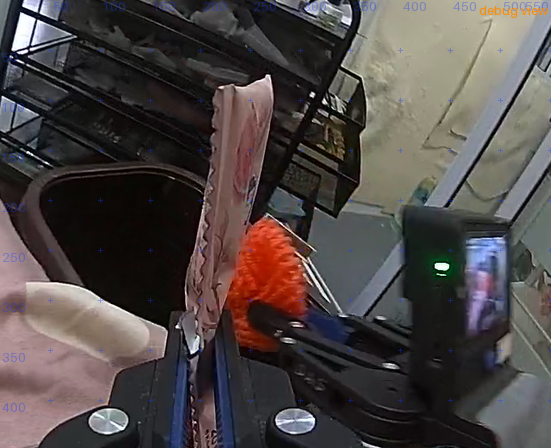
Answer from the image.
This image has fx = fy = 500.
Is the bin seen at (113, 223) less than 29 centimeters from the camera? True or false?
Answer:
False.
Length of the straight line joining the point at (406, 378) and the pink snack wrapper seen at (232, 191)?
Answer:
About 15.0 centimeters.
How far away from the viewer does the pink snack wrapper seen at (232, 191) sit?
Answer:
About 10.0 centimeters.
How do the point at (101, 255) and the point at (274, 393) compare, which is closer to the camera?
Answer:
The point at (274, 393).
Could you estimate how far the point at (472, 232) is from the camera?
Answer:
About 19.8 centimeters.
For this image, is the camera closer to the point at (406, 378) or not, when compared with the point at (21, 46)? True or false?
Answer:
True.
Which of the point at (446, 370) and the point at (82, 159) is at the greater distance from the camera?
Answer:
The point at (82, 159).
